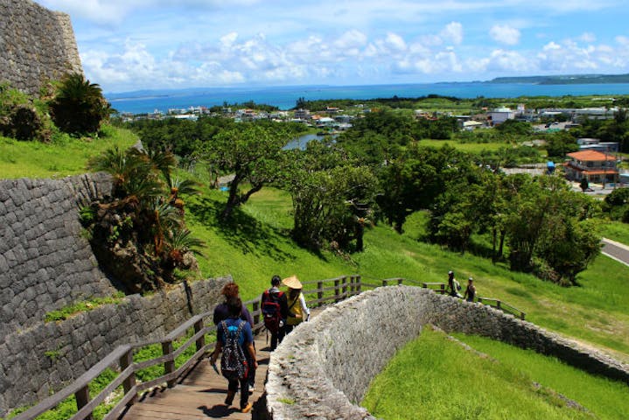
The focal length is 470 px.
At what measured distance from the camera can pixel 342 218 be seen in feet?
83.7

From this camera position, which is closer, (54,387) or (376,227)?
(54,387)

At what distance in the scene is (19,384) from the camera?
6.58 meters

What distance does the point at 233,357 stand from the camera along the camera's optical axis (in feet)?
19.1

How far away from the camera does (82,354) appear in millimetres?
7746

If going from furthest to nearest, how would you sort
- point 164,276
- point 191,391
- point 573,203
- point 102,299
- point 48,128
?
1. point 573,203
2. point 48,128
3. point 164,276
4. point 102,299
5. point 191,391

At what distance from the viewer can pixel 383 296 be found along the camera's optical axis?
11.9 m

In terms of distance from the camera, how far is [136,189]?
10172mm

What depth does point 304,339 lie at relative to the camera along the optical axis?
7168 millimetres

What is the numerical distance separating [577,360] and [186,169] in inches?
978

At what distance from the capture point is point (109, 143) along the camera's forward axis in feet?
48.9

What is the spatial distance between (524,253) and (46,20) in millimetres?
31070

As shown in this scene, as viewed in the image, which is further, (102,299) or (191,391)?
(102,299)

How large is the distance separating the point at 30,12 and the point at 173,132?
6337 centimetres

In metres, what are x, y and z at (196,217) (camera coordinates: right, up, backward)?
(-4.47, -0.28, -17.94)

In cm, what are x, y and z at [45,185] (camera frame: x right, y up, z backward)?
(-501, 47, -884)

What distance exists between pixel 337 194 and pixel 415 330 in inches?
390

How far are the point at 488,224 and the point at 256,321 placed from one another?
1152 inches

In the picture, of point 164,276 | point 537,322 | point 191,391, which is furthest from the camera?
point 537,322

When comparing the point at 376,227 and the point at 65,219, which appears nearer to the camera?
the point at 65,219

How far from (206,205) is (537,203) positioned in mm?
23267

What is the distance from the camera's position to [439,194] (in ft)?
141

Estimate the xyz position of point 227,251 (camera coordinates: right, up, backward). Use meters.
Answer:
(-3.03, -1.44, -16.41)
